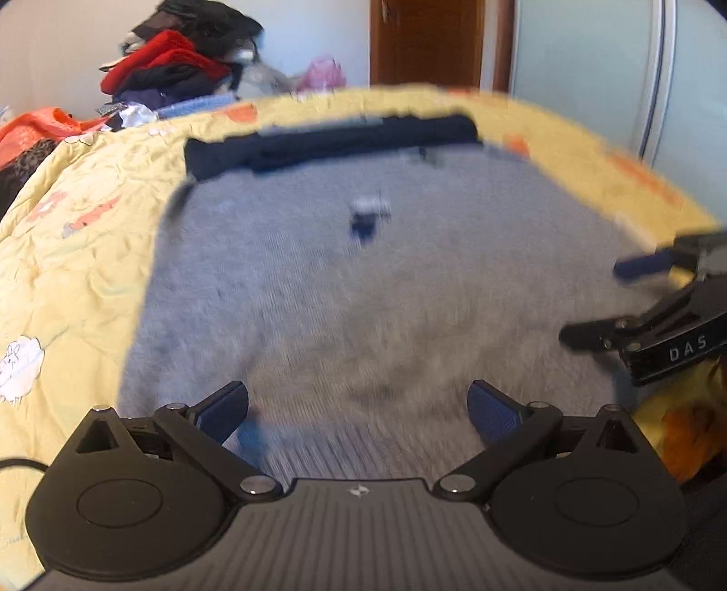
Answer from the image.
In this image, point (644, 243) is behind point (129, 359) by roughly 97 mm.
Measured from the camera, point (325, 383) is 161 mm away.
Between point (419, 233) and point (508, 32), the one that comes first in depth is point (419, 233).
